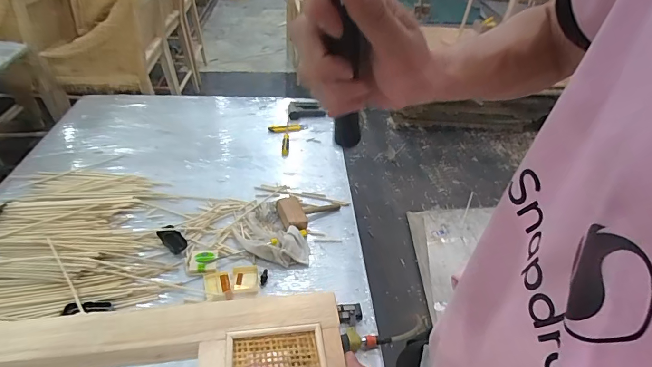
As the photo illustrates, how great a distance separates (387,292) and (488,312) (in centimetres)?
130.0

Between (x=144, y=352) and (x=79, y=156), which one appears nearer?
(x=144, y=352)

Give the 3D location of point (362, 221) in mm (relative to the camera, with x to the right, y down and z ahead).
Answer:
(196, 201, 1962)

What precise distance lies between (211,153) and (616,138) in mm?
1418

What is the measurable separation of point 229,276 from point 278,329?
0.712 metres

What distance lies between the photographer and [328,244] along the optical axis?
1136 mm

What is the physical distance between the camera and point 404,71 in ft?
0.844

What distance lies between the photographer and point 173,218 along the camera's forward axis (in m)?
1.178

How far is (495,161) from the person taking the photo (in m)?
2.510

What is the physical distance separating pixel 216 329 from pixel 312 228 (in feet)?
2.758

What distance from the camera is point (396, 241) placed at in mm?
1847

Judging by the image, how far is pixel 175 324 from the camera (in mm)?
349

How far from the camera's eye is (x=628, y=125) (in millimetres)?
222

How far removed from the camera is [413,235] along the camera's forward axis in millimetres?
1896

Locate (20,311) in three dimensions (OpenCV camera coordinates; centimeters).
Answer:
(-74.4, 31.2, 89.8)

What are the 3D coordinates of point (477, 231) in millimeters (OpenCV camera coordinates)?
(791, 249, 1920)

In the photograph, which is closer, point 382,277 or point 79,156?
point 79,156

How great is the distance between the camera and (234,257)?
1065mm

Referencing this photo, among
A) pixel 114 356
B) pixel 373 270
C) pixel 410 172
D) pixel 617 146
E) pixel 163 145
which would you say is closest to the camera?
pixel 617 146

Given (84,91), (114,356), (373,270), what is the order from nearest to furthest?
(114,356), (373,270), (84,91)

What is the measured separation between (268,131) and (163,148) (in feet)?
1.430

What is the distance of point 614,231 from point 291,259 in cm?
91.7

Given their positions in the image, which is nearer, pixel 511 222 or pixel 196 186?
pixel 511 222
